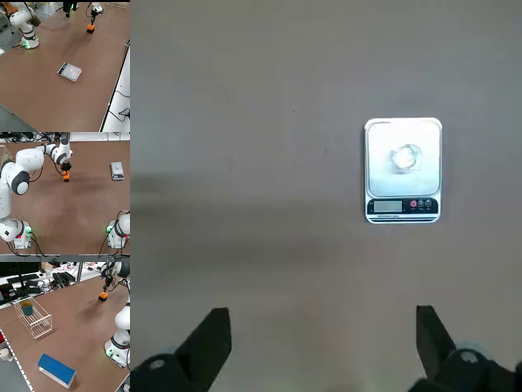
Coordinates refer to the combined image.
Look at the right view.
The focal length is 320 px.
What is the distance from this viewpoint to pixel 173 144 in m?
0.651

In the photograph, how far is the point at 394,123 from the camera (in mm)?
585

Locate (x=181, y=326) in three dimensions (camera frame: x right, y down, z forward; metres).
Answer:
(-0.313, 0.283, 0.699)

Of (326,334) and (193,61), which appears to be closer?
(193,61)

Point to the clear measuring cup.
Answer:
(405, 159)

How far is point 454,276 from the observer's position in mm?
643

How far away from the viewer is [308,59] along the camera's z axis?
610 mm

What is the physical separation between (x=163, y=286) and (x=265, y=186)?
314 millimetres

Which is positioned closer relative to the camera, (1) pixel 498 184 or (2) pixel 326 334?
(1) pixel 498 184

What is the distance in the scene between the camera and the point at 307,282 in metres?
0.668

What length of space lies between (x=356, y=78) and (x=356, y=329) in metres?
0.519

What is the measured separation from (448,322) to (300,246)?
0.354m

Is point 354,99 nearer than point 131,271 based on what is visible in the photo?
Yes

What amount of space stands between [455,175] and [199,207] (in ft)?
1.719

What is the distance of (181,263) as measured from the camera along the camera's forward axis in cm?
68.2

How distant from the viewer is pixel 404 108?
0.609 m

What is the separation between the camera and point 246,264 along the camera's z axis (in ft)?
2.206

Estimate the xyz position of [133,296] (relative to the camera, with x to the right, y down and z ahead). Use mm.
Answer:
(-414, 216, 699)
